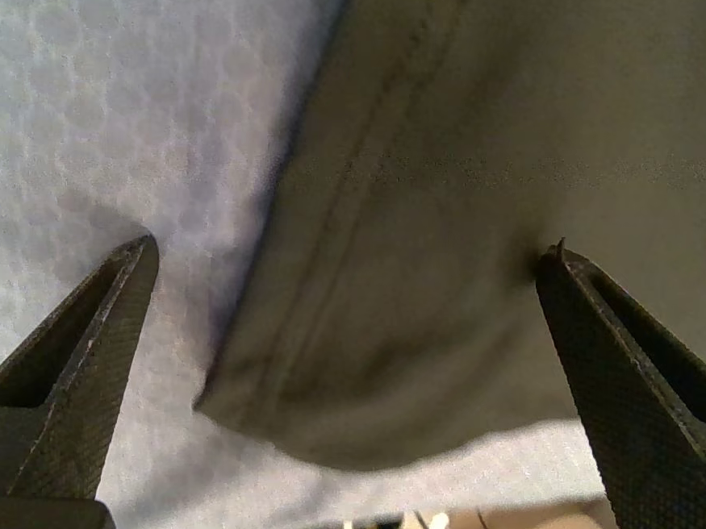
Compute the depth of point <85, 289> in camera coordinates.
about 0.090 m
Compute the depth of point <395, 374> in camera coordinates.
about 0.151 m
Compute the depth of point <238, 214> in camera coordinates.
about 0.117 m
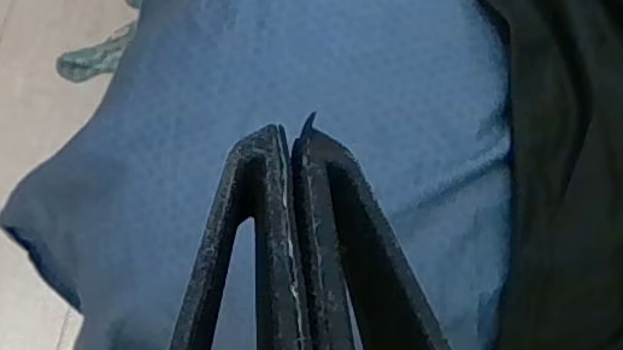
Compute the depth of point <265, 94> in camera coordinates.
about 0.433 m
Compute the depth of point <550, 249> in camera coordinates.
about 0.424 m
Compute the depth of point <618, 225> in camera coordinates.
about 0.439 m
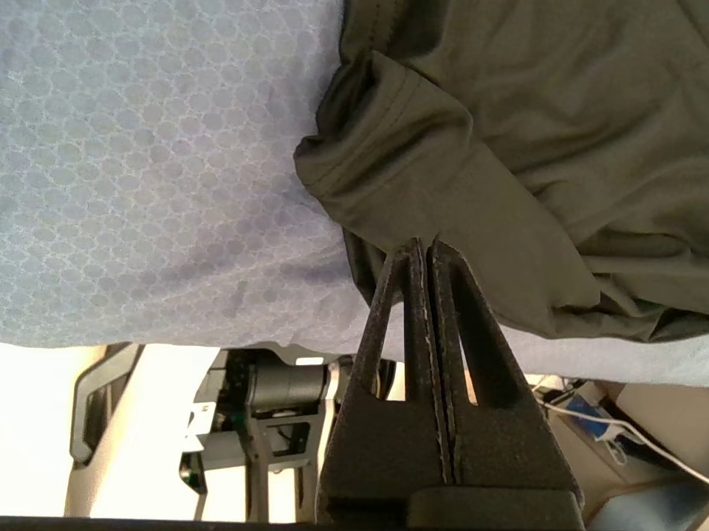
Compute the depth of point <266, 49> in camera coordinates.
about 0.172 m
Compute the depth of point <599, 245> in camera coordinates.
about 0.287 m
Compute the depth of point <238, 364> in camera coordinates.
about 0.767 m
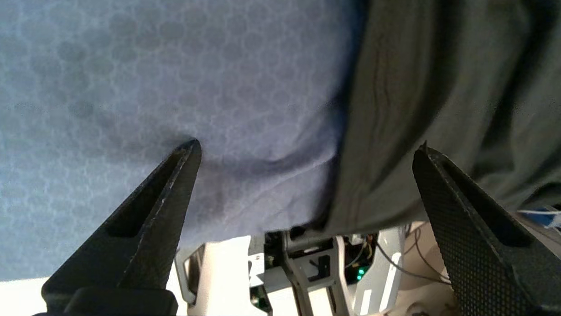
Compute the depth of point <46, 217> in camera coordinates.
about 0.112 m
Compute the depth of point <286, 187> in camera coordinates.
about 0.146 m
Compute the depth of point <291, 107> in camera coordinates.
about 0.115 m
